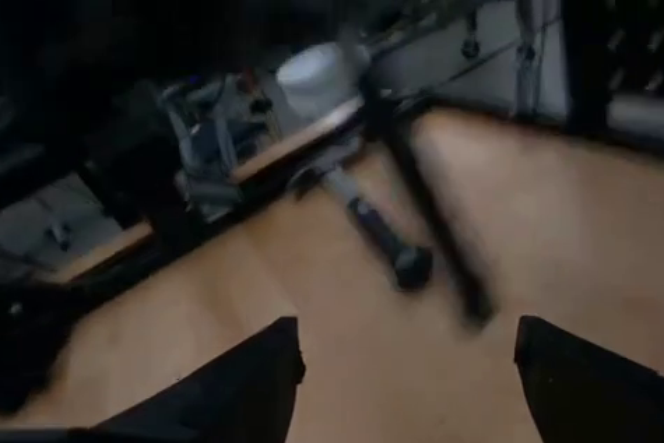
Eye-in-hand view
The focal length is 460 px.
**Question:** Along the approach axis only, how far from the fingertips to the black grip seen at (393, 252)?
A: 0.16 m
B: 0.38 m
C: 0.25 m
**Answer:** C: 0.25 m

